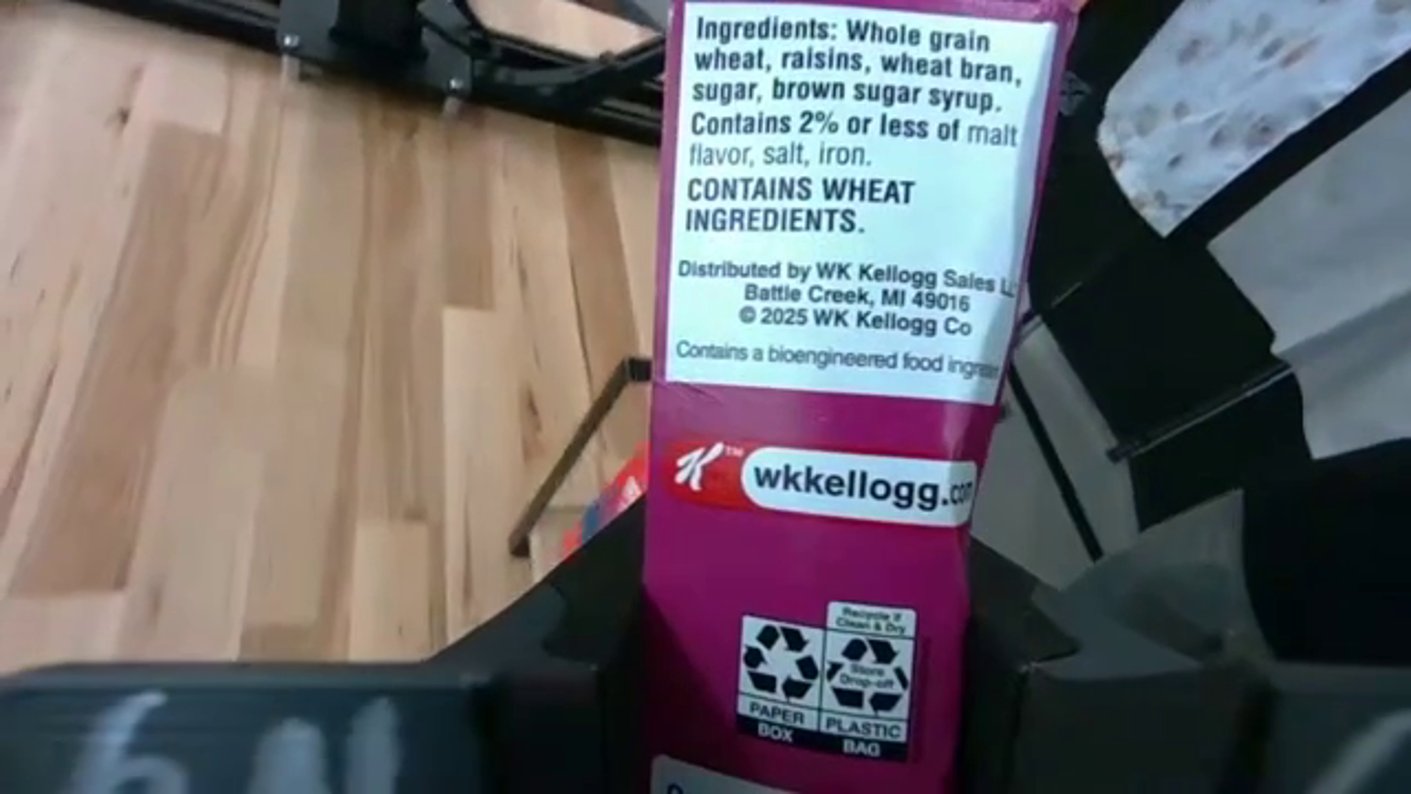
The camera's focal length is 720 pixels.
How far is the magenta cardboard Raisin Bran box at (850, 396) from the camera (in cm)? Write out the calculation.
True span ≈ 3.5 cm
Edges: (654, 388), (998, 403)
Span in pixels = √((998 − 654)² + (403 − 388)²) = 344 px
Depth = focal length × true span / span in pixels = 720 × 3.5 / 344 = 7.3 cm
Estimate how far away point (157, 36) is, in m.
0.459
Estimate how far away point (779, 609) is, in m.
0.074
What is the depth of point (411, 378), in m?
0.417
